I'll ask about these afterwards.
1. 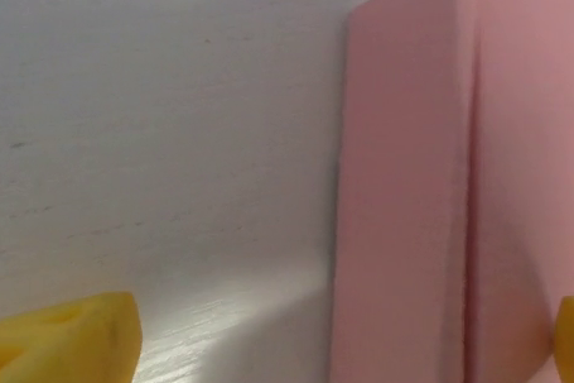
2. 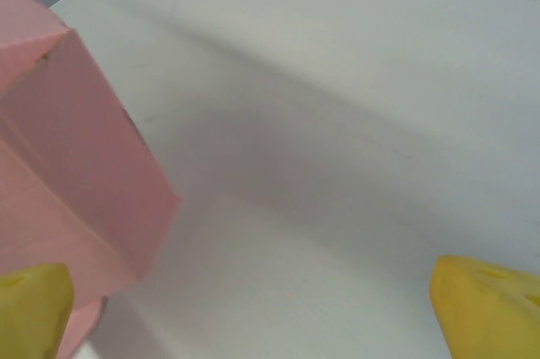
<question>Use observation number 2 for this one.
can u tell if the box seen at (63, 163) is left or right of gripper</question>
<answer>Should be left.</answer>
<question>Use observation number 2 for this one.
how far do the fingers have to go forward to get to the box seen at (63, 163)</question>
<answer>Around 0.053 meters to go.</answer>
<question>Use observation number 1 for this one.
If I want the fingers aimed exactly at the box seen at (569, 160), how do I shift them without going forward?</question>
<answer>0.044 meters right and 0.024 meters up to line up with the box seen at (569, 160).</answer>
